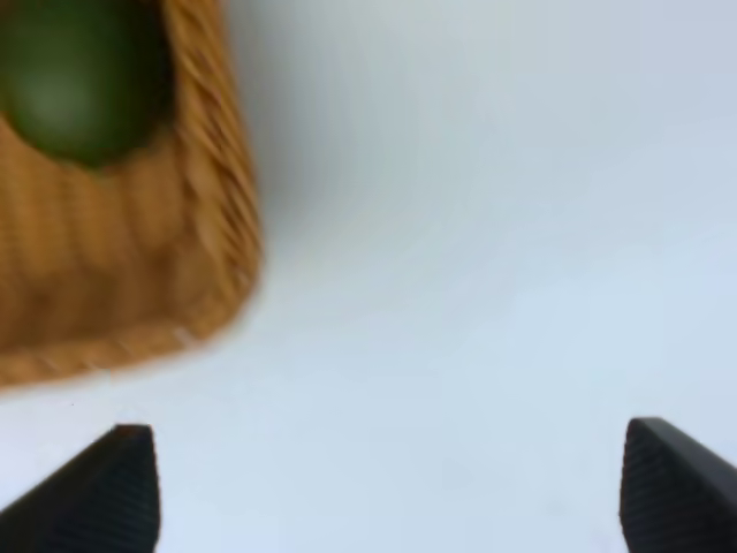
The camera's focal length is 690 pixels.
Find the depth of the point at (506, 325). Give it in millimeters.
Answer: Approximately 308 mm
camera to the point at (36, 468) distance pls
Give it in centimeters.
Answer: Approximately 32.3 cm
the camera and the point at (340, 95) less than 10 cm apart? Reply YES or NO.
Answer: NO
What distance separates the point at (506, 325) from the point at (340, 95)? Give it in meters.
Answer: Approximately 0.123 m
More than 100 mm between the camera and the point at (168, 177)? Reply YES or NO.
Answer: YES
